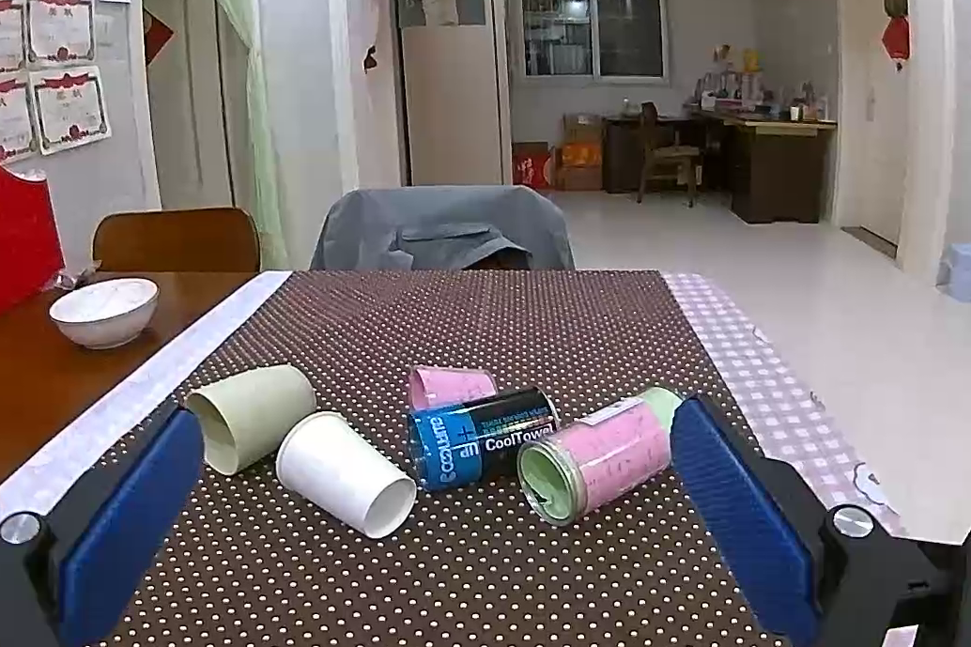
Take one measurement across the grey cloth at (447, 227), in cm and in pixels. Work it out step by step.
Actual size ≈ 49.1 cm
Edges: (322, 229), (566, 227)
Size in pixels = √((566 − 322)² + (229 − 227)²) = 244 px
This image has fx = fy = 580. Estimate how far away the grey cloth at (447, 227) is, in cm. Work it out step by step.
Distance = focal length × actual size ÷ size in pixels = 580 × 49.1 ÷ 244 = 116.7 cm
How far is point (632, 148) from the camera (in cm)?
457.3
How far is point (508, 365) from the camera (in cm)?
61.9
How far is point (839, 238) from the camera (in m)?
3.180
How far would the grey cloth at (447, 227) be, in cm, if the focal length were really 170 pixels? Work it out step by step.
Distance = focal length × actual size ÷ size in pixels = 170 × 49.1 ÷ 244 = 34.2 cm
